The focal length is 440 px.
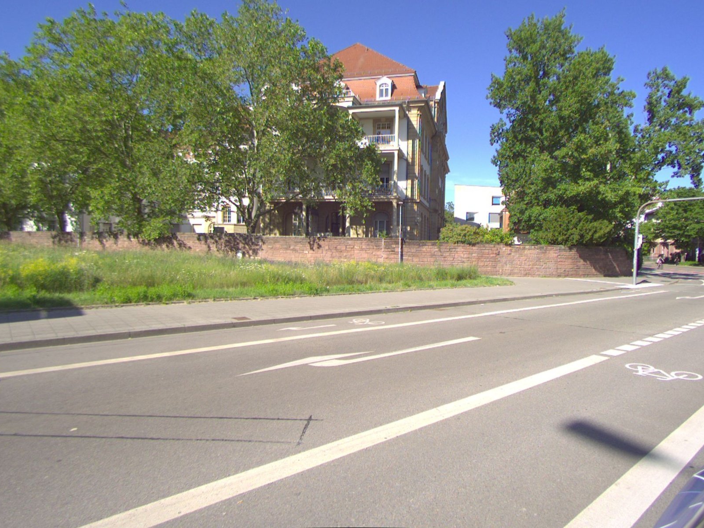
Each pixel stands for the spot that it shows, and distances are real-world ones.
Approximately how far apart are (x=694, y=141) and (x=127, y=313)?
115ft

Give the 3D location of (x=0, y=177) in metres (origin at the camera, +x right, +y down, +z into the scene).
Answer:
(-28.22, -6.74, 35.37)

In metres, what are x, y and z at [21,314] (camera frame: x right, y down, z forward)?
(-6.76, 1.00, 9.02)

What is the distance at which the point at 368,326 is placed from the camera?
9.74 m

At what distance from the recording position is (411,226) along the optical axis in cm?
4214

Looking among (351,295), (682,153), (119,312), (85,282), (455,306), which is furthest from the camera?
(682,153)

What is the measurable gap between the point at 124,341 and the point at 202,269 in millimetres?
8094

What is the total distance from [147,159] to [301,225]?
16.4 meters

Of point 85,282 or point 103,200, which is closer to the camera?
point 85,282

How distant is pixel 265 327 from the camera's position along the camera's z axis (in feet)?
30.7

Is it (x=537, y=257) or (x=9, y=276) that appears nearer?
(x=9, y=276)

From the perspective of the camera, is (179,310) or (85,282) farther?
(85,282)

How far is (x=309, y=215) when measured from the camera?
4240cm

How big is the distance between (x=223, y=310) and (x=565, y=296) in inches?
549

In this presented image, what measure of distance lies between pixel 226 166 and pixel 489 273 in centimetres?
2024

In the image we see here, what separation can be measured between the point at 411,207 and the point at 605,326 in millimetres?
32807

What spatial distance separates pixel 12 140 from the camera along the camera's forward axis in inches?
1217

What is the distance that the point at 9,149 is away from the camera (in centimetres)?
3547

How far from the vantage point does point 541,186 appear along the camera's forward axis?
33.7 m

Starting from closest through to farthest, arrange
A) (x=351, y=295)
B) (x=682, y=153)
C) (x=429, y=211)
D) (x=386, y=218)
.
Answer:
(x=351, y=295), (x=682, y=153), (x=386, y=218), (x=429, y=211)

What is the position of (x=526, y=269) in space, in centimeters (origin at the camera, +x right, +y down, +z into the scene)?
(1232, 41, 3076)

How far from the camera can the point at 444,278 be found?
21.1 meters

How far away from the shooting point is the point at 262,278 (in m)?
15.0
